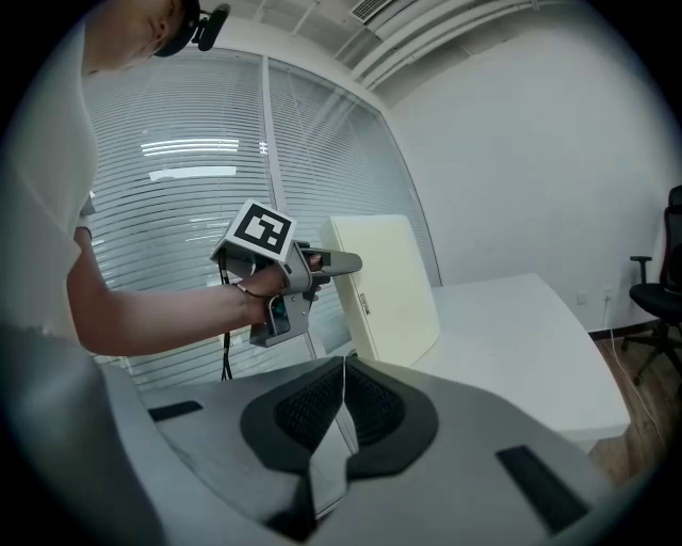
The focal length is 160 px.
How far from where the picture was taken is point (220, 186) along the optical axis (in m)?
0.36

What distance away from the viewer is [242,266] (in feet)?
0.66

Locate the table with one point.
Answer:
[533,332]

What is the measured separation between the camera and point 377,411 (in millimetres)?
68

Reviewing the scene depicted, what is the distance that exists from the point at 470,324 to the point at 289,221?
1.651 ft

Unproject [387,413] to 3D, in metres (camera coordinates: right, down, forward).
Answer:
(0.022, 0.068, 0.061)

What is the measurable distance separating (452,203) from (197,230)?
1.46 metres

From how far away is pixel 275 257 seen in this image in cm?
15.9

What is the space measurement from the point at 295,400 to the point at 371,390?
4.0cm

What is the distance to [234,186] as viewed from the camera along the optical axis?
0.39m

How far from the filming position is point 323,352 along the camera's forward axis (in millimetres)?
452

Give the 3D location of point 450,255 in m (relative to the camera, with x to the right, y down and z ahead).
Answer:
(0.847, -0.128, 1.121)

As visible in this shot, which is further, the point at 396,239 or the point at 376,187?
the point at 376,187

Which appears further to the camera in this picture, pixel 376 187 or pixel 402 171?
pixel 402 171

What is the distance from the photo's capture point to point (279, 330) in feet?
0.55

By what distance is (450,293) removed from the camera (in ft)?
2.22

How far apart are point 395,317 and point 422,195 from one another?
1.24 metres

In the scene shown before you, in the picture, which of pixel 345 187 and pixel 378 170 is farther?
pixel 378 170
